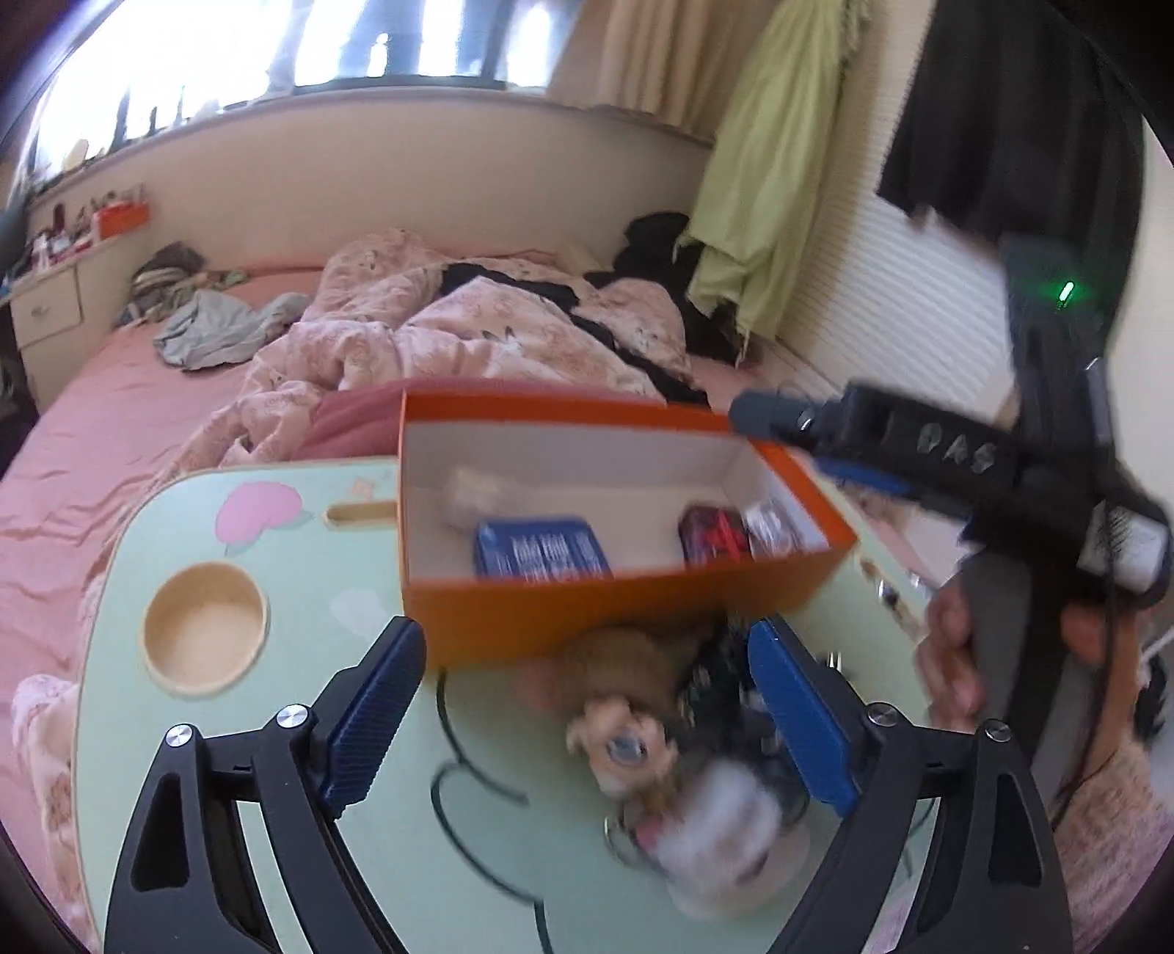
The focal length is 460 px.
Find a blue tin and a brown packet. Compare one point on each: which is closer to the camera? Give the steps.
Blue tin: pixel (541, 547), depth ≈ 21.6 cm
Brown packet: pixel (715, 536), depth ≈ 25.4 cm
Comparison: 21.6 < 25.4
Answer: blue tin
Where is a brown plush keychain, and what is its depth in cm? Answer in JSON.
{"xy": [624, 698], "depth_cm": 15.6}
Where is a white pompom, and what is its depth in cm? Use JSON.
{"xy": [723, 830], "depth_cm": 11.9}
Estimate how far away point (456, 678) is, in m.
0.173
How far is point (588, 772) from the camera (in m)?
0.158
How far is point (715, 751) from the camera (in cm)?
15.3
